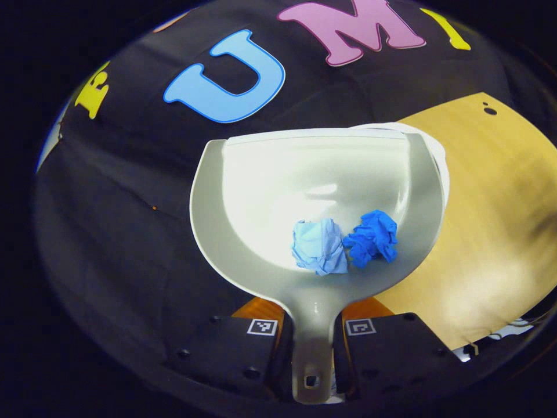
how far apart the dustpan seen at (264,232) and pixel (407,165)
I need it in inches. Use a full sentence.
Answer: Taking depth into account, the dustpan seen at (264,232) and pixel (407,165) are 5.2 inches apart.
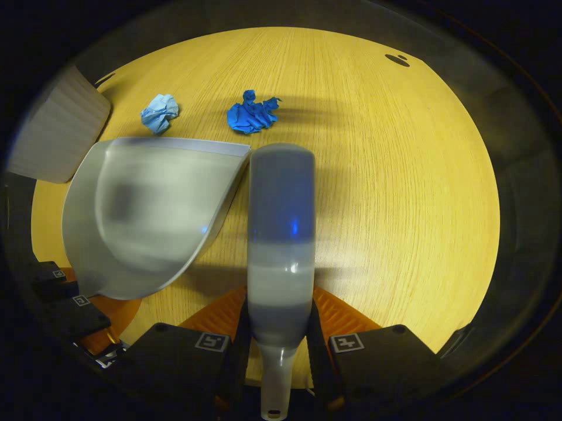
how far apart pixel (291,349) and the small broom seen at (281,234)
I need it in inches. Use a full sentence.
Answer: Taking depth into account, pixel (291,349) and the small broom seen at (281,234) are 3.6 inches apart.
